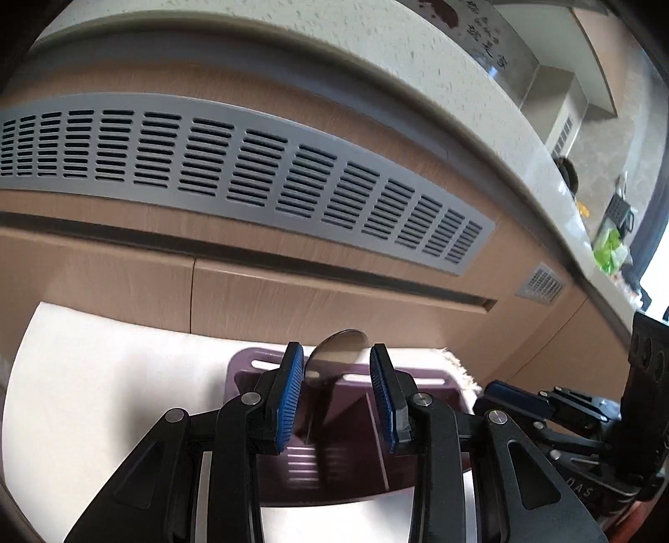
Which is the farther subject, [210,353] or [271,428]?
[210,353]

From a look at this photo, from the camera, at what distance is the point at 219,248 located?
0.206 m

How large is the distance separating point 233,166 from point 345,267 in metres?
0.135

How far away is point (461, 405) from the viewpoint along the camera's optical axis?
0.595 feet

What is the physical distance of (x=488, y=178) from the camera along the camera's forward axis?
21.2 cm

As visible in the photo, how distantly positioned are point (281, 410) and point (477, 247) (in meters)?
0.286

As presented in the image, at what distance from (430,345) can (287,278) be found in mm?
283

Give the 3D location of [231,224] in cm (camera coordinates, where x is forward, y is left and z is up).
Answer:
(18.2, 7.9, 4.4)

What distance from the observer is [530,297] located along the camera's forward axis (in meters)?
0.426

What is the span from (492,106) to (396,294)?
22.7cm

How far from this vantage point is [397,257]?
251 mm

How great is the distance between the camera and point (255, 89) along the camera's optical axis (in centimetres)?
12.3

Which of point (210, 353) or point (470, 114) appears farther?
point (210, 353)

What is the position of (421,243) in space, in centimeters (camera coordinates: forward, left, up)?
(24.5, -8.5, 3.9)

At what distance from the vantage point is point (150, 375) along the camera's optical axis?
0.602ft

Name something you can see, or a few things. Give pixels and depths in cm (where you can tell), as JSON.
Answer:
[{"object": "purple utensil holder", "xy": [435, 386]}, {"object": "metal spoon", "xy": [333, 366]}, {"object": "grey slotted vent panel", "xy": [259, 167], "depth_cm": 15.9}]

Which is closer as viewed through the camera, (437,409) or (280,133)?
(437,409)

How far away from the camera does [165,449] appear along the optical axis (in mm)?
49
